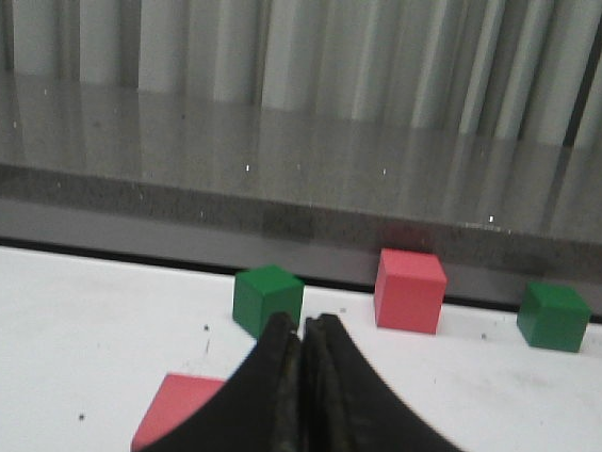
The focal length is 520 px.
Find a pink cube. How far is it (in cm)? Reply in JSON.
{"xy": [411, 277], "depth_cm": 50.7}
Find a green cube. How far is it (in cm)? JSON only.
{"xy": [554, 317], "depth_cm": 51.4}
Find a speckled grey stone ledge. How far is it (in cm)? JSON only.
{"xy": [511, 213], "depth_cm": 62.0}
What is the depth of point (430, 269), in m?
0.530
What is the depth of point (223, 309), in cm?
52.6
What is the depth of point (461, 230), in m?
0.562
